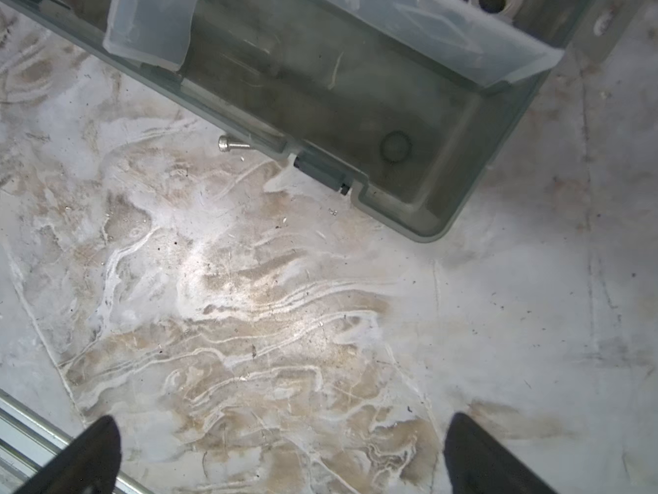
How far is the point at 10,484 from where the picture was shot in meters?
0.255

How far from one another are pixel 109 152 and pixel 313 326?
0.528 ft

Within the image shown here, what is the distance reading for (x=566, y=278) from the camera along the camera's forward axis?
185 millimetres

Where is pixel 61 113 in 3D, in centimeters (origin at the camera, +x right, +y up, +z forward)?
(-16.6, 7.8, 18.4)

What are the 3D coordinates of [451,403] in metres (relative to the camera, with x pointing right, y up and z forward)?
(0.069, -0.085, 0.205)

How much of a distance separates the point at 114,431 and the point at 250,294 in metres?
0.117

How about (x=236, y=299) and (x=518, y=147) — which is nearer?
(x=518, y=147)

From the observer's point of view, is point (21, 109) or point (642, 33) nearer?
point (642, 33)

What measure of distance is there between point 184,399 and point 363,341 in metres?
0.132

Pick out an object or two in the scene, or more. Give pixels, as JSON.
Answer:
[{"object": "tiny screw", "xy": [232, 144]}]

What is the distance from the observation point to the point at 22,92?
18.3 centimetres

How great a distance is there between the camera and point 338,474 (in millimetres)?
223

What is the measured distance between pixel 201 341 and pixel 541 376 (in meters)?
0.198

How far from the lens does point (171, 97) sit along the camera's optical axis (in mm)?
133

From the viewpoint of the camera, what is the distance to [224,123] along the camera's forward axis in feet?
0.432

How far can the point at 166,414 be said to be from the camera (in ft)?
0.742

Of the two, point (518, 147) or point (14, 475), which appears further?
point (14, 475)

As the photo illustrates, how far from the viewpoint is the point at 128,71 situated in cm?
13.1
